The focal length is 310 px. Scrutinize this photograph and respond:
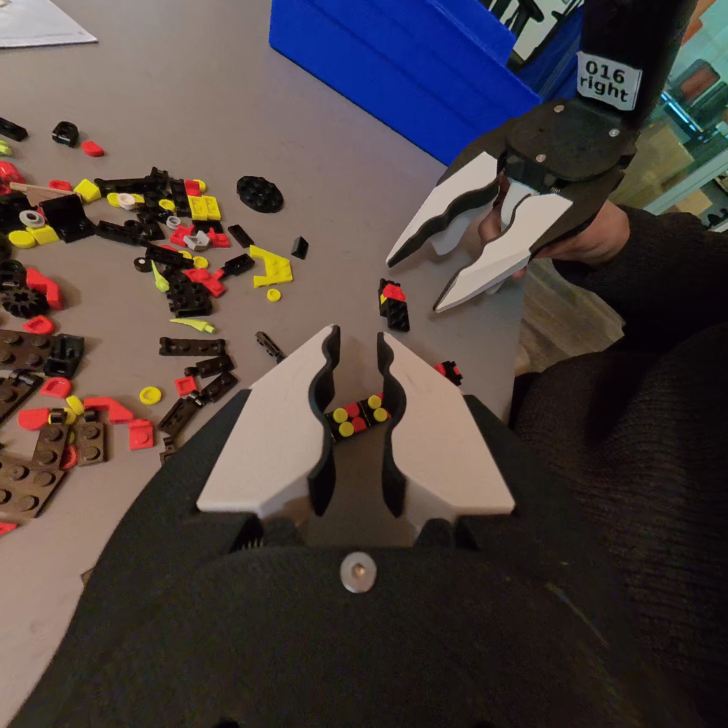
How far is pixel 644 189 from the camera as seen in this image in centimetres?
325.0

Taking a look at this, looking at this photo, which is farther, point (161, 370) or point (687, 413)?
point (687, 413)

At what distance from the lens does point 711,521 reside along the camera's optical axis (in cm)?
14.5

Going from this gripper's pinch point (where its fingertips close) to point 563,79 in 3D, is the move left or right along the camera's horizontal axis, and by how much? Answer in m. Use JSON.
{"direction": "right", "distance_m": 0.873}

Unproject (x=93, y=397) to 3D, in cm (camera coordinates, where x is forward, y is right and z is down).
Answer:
(12.9, -11.4, 1.4)

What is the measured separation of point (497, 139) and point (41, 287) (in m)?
0.278

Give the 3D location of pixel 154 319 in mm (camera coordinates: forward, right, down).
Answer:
(153, -105, -22)

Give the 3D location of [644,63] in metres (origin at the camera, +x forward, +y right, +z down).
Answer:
(0.155, 0.143, -0.153)

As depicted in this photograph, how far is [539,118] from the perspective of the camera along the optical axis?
8.12 inches

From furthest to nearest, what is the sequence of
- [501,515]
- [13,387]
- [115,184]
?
[115,184]
[13,387]
[501,515]

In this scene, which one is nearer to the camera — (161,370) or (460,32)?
(161,370)

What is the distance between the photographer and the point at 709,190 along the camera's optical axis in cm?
348.7

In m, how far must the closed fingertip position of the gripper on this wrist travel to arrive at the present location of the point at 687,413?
0.196

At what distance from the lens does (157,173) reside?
18.3 cm

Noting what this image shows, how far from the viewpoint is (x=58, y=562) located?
105 mm

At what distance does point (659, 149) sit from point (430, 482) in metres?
4.833

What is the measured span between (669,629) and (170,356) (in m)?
0.255

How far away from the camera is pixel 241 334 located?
0.559ft

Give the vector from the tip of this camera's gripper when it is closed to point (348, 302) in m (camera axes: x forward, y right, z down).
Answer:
(0.064, -0.011, -0.029)

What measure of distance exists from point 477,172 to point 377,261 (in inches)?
3.61

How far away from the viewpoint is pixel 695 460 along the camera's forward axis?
0.530ft

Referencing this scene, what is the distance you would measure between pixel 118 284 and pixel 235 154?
0.461ft

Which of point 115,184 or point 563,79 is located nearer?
point 115,184

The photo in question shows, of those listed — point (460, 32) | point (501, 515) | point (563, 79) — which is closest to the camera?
point (501, 515)

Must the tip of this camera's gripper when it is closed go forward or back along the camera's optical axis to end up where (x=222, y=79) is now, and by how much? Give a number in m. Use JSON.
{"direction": "forward", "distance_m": 0.104}

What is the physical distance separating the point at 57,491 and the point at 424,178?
39.4cm

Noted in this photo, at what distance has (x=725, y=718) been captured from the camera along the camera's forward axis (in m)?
0.114
